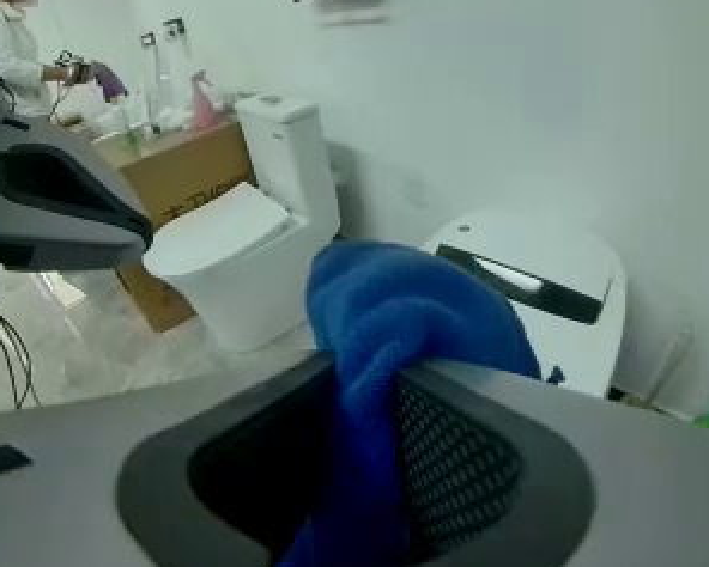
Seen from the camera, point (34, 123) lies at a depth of 6 inches.
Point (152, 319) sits 53 inches from the camera.
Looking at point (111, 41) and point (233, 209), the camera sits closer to point (233, 209).
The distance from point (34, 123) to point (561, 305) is 26 inches.
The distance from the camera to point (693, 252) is 20 inches.
